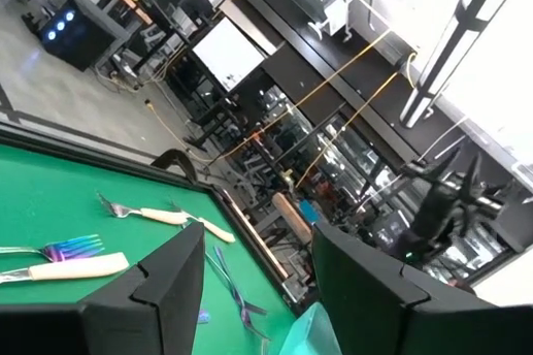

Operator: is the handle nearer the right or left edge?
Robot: left
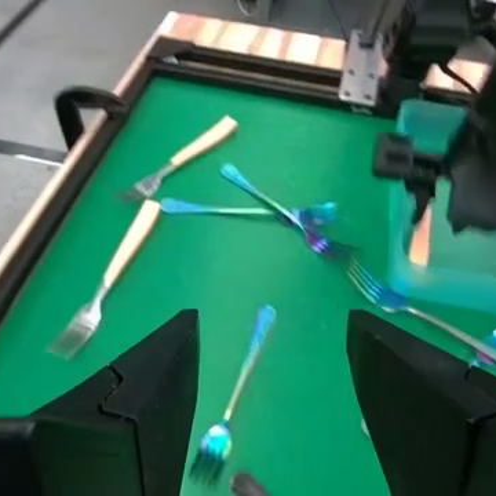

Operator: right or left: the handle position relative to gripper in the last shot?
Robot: left
